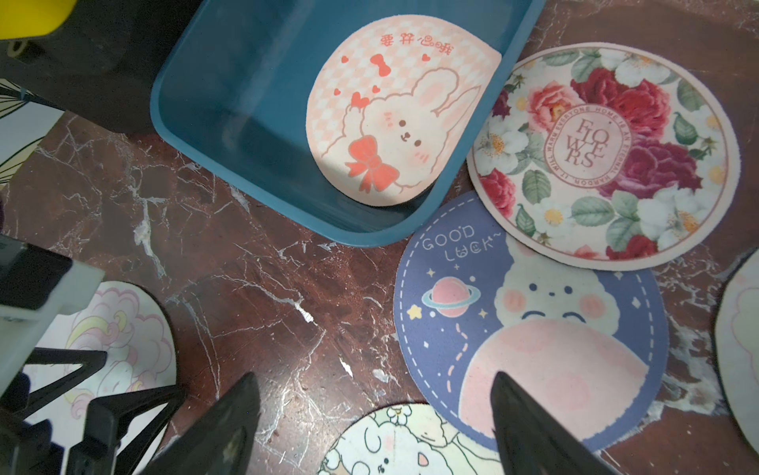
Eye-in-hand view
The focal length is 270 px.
Prompt: sideways offset the purple coaster at x=496, y=309 vs gripper
Answer in centimetres. No need to be exact. Digits only. Count right as positive.
Response: 9

Prompt: Compute the left/right, up/down and forward/back components of the move to the rose-print coaster at x=605, y=160, in the hand frame. Answer in centimetres. No need to be exact. Digits only. Positive means right and up and forward.
Response: (17, 4, 14)

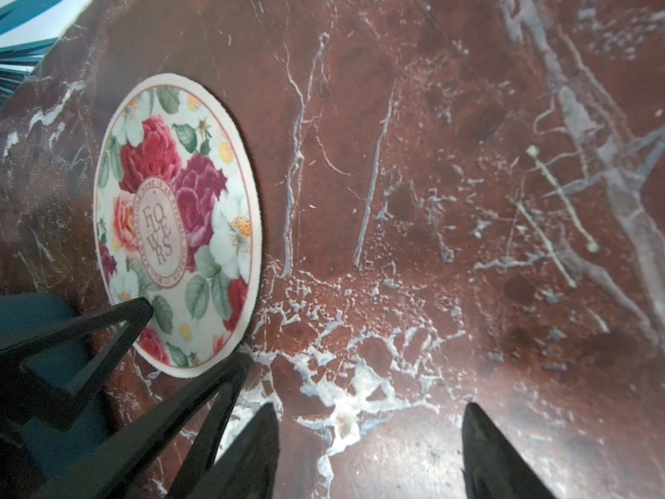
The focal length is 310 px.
Prompt: sideways offset the round rose-printed coaster at x=176, y=203 vs gripper
Answer in centimetres. No need to be exact. Digits only. Positive means right.
Response: -12

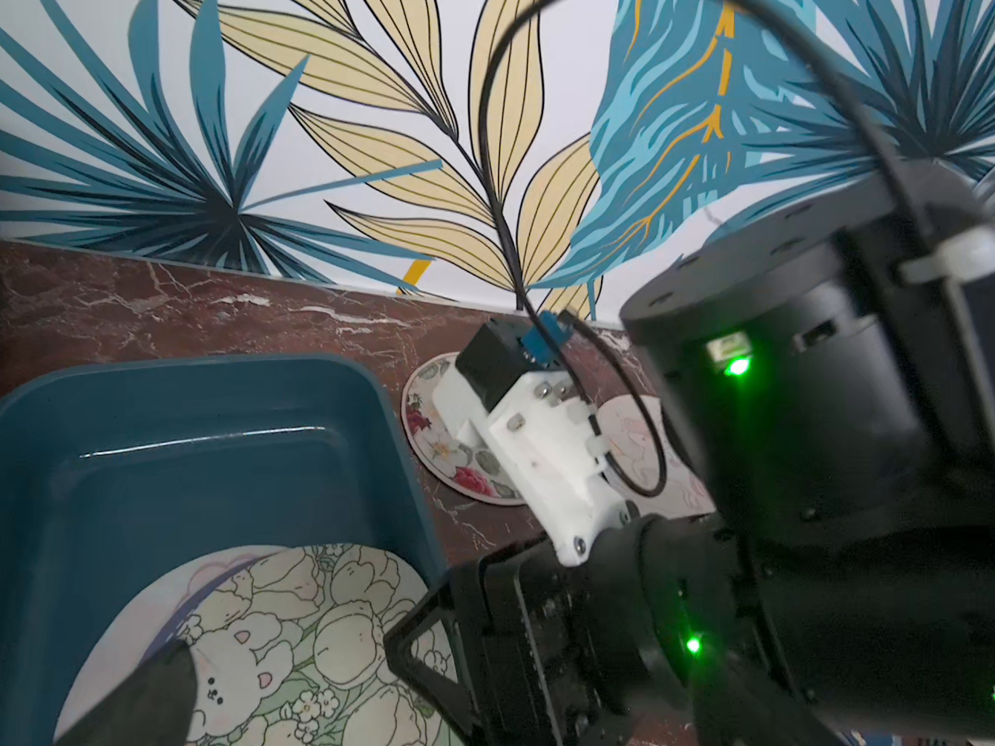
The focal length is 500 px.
Prompt: sideways offset the floral coaster at x=465, y=465 vs gripper
Answer in centimetres. No need to be exact. Digits only. Use signs: + is right.
Response: 2

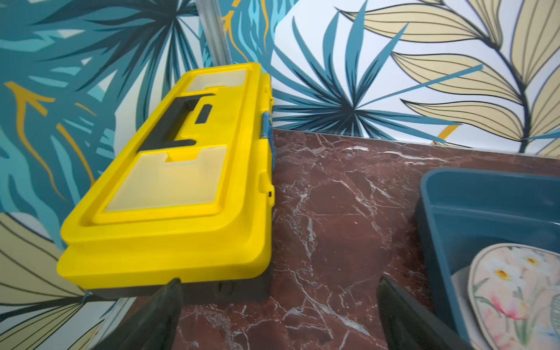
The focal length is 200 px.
Prompt: sideways offset the floral coaster at x=506, y=272 vs gripper
Answer in centimetres. No need to be exact. Digits only. Count right as positive.
Response: 27

